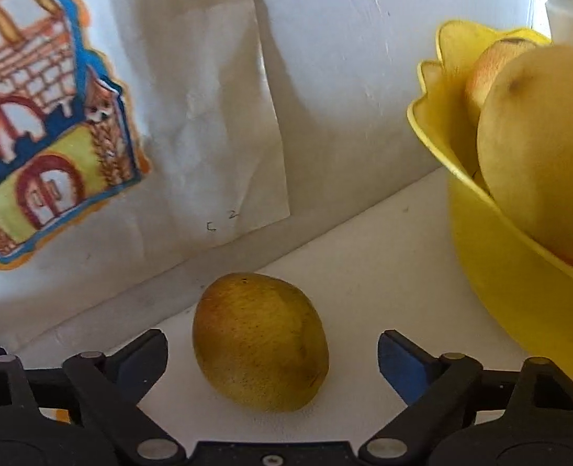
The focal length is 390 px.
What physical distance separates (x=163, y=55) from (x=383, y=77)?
10.8cm

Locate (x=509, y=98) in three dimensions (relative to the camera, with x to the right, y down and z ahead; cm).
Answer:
(4.9, -3.0, 7.3)

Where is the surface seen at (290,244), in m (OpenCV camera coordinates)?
(0.002, 0.006, 0.216)

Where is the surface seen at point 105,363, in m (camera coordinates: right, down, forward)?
(-0.048, 0.035, 0.093)

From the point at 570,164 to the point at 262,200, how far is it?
0.466ft

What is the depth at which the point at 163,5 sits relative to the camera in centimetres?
11.0

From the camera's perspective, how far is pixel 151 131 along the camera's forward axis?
5.32 inches

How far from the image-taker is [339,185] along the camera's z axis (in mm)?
208

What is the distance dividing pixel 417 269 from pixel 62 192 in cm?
17.0

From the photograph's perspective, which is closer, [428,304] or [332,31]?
[332,31]

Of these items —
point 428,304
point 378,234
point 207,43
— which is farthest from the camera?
point 378,234

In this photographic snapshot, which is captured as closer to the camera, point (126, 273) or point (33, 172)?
point (33, 172)

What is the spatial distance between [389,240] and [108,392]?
0.173 meters

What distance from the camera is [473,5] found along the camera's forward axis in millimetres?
169

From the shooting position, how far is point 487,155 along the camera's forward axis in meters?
0.085

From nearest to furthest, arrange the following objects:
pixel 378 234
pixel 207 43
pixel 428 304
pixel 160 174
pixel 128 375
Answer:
1. pixel 128 375
2. pixel 207 43
3. pixel 160 174
4. pixel 428 304
5. pixel 378 234

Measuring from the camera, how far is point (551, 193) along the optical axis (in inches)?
2.76

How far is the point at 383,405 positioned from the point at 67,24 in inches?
7.40

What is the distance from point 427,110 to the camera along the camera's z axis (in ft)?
0.424

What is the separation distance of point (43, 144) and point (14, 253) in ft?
0.154

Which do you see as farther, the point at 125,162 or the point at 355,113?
the point at 355,113

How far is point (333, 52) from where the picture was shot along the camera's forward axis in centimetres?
15.9

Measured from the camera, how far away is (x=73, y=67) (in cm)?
10.6
